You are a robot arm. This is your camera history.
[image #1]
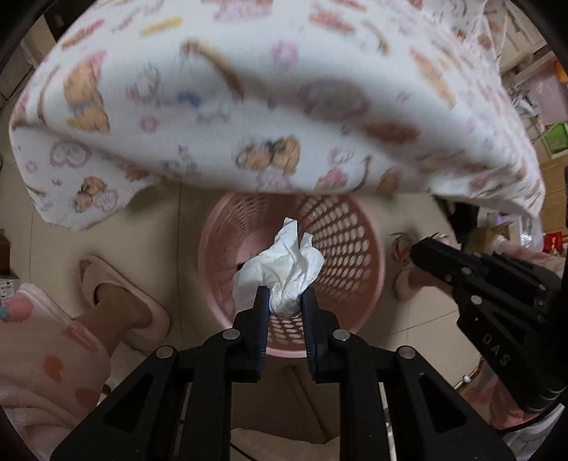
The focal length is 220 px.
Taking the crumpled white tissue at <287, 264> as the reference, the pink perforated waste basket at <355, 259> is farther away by 8.0 inches.
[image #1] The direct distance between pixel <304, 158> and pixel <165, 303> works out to 17.2 inches.
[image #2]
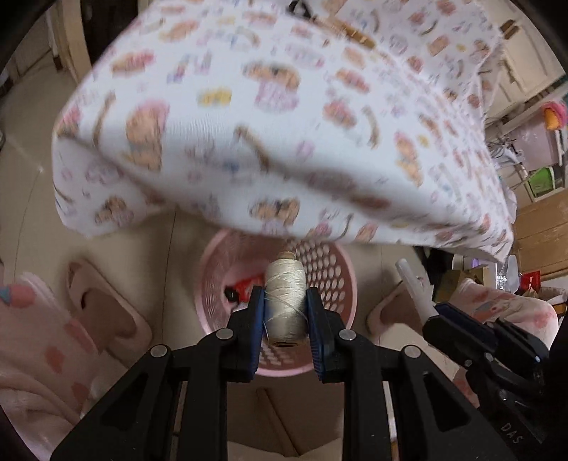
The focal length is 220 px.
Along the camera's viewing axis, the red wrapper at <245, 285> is 18.8 inches out.
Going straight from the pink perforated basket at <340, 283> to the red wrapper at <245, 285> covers 8.8 inches.
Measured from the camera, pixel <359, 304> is 22.1 inches away.
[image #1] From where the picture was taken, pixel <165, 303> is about 16.1 inches away.
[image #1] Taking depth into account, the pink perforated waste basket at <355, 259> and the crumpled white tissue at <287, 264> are 9.2 inches apart.
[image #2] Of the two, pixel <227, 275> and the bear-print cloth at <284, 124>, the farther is pixel <227, 275>.
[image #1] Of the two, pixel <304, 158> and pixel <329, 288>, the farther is pixel <329, 288>.
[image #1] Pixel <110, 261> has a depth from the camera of 15.4 inches.
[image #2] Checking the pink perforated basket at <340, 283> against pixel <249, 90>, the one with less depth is pixel <249, 90>.
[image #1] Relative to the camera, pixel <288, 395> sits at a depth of 16.6 inches.
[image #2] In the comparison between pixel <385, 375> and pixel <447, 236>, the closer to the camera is pixel <385, 375>.
